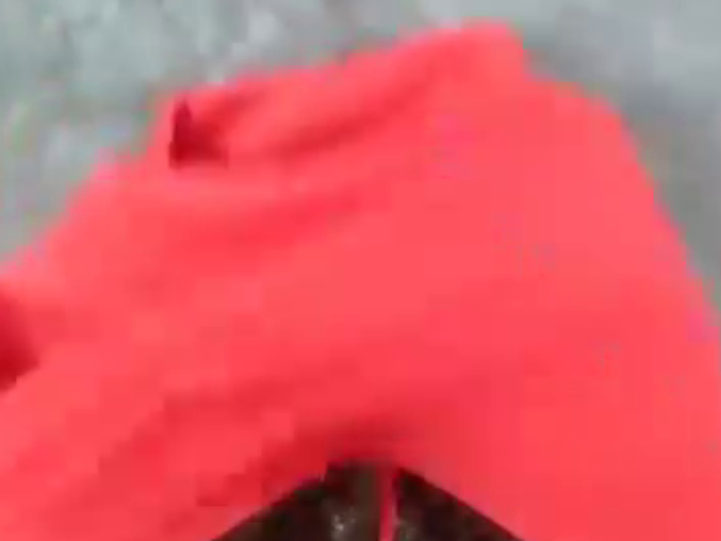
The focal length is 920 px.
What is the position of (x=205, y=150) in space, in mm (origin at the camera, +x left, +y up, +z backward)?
(21, 16, -130)

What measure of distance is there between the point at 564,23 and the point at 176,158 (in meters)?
0.06

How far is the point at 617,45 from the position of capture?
5.17 inches

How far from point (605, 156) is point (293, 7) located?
0.05 metres

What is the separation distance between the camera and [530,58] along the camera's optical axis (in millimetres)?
132

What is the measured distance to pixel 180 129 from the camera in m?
0.13

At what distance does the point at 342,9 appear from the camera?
0.432 feet

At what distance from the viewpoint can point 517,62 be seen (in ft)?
0.43

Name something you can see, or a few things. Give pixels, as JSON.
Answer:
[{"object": "red shirt", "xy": [446, 241]}]

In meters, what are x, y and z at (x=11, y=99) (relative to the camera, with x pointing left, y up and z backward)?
(0.048, 0.024, -0.137)

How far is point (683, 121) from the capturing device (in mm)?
133

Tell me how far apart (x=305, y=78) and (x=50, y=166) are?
0.129 ft

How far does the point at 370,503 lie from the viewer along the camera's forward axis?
124 mm

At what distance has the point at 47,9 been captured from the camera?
0.13 meters

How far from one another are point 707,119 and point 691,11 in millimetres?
15
